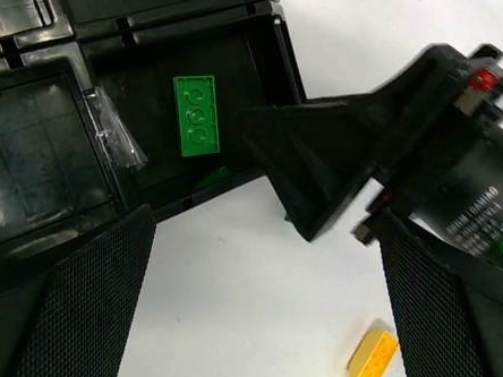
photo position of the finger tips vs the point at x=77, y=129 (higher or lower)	lower
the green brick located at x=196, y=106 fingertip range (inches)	8.6
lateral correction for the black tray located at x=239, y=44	left
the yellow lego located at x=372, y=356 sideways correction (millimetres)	right: 101
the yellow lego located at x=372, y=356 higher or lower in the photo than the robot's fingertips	lower
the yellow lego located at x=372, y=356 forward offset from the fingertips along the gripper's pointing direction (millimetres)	57
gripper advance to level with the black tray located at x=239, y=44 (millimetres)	243
